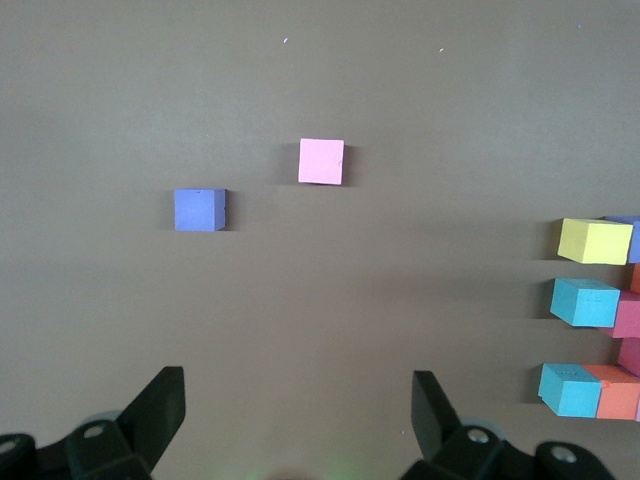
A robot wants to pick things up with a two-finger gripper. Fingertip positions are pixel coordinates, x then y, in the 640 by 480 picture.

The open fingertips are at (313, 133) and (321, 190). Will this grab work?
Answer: Yes

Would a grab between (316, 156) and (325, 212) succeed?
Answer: No

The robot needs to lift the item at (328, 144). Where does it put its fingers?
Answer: [[294, 161], [348, 163]]

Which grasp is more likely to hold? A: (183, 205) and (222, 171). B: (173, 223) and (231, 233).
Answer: B

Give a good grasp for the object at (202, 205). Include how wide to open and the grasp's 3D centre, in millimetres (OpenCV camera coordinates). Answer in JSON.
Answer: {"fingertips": [[194, 180], [208, 235]], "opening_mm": 84, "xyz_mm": [-182, -55, 582]}

